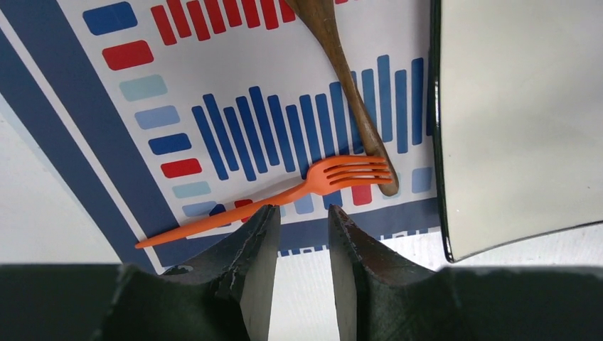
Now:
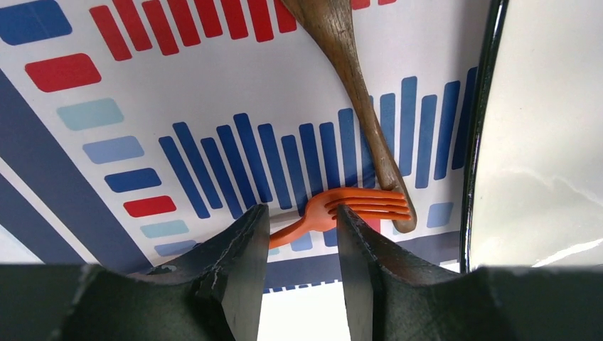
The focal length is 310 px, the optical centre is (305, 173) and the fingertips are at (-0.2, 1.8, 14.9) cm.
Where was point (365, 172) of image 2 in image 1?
[355, 139]
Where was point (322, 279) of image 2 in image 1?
[323, 243]
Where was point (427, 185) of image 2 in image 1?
[407, 150]
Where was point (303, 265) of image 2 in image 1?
[306, 228]
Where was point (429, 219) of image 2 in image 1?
[413, 185]
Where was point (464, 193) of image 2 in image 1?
[435, 160]
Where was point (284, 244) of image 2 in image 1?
[289, 203]
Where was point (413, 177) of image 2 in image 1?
[395, 143]
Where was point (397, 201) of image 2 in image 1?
[380, 165]
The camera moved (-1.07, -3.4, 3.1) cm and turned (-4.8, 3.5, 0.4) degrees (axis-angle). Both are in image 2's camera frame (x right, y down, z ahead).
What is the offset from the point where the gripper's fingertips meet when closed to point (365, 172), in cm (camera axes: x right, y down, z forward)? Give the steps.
In image 1: (355, 139)
Lens distortion: small
With the camera's turn undone = (355, 139) rotated by (4.8, -3.5, -0.4) degrees = (336, 112)
Disparity in y = 112 − 172 = -60 px
Pixels from centre = 112 − 173 = -61 px
Depth = (focal length × move down − pixels from centre × move ahead) / disparity = (310 × (-3.4) − (-61) × 3.1) / (-60) = (-1054 − (-189.1)) / (-60) = -864.9 / (-60) = 14.4 cm
Right of the camera = (x − centre x) × depth / focal length = (365 − 305) × 14.4 / 310 = 2.8 cm
Down from the camera = (y − centre y) × depth / focal length = (172 − 173) × 14.4 / 310 = 0.0 cm
Offset = (right, down, depth) − fingertips = (2.8, 0.0, 14.4) − (-0.2, 1.8, 14.9) = (3.0, -1.8, -0.5) cm
Between the fingers? maybe
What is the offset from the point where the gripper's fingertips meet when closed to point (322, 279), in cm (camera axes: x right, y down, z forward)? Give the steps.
In image 1: (323, 243)
Lens distortion: small
With the camera's turn undone = (323, 243) rotated by (4.8, -3.5, -0.4) degrees = (304, 216)
Disparity in y = 216 − 279 = -63 px
Pixels from centre = 216 − 173 = 43 px
Depth = (focal length × move down − pixels from centre × move ahead) / disparity = (310 × (-3.4) − 43 × 3.1) / (-63) = (-1054 − 133.3) / (-63) = -1187.3 / (-63) = 18.8 cm
Right of the camera = (x − centre x) × depth / focal length = (322 − 305) × 18.8 / 310 = 1.0 cm
Down from the camera = (y − centre y) × depth / focal length = (279 − 173) × 18.8 / 310 = 6.4 cm
Offset = (right, down, depth) − fingertips = (1.0, 6.4, 18.8) − (-0.2, 1.8, 14.9) = (1.2, 4.6, 3.9) cm
Between the fingers? no
